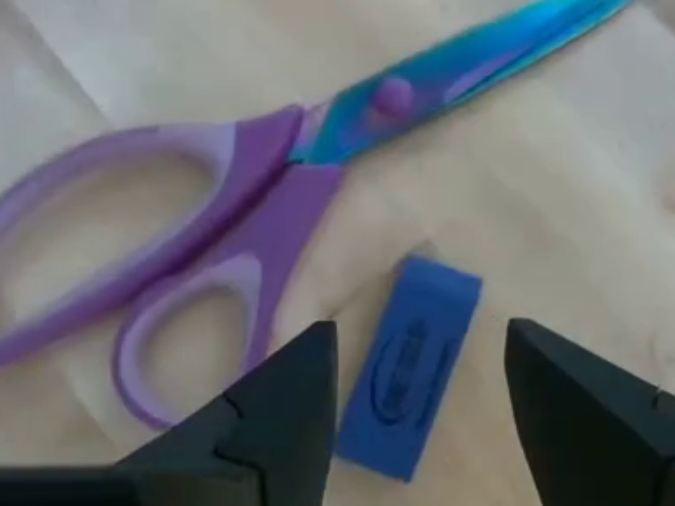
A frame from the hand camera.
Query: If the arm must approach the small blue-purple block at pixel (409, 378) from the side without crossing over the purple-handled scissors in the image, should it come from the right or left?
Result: right
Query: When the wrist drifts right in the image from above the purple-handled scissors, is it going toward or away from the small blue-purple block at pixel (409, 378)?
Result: toward
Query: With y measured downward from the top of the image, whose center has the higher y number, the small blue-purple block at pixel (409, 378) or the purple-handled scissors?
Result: the small blue-purple block
